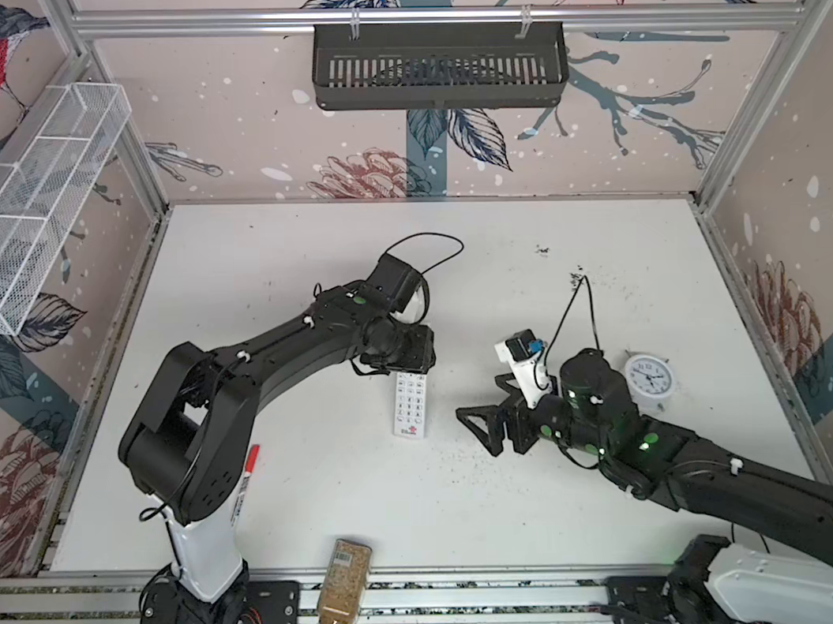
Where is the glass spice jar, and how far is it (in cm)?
(344, 584), 72.8 cm
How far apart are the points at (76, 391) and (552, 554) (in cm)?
82.5
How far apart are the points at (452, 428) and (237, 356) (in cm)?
49.0
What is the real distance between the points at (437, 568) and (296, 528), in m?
0.208
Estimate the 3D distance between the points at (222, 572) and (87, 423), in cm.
50.7
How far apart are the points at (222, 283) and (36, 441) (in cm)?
38.9
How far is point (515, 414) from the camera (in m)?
0.711
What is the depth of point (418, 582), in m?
0.783
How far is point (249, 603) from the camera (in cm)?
75.3
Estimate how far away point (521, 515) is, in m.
0.838
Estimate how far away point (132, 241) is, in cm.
122.9
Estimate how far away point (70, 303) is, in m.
0.989
